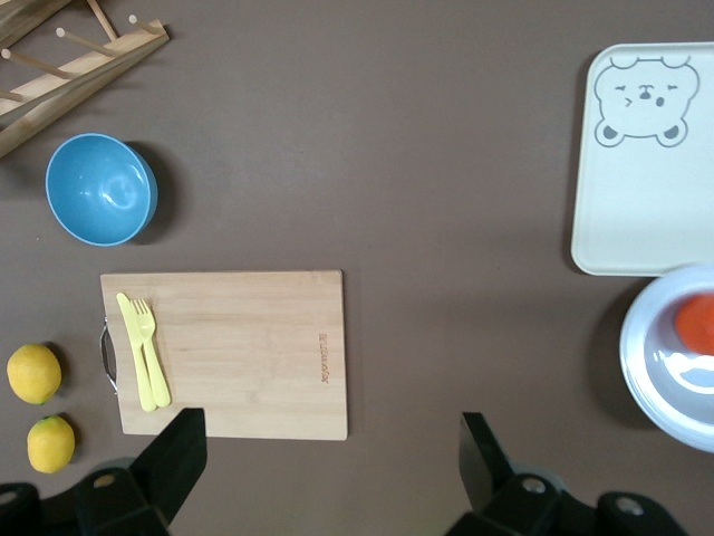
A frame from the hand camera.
how far the wooden cutting board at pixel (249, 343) from gripper fingers
Options: 0.123 m | 0.233 m | 0.065 m | 0.443 m
-> 0.443 m
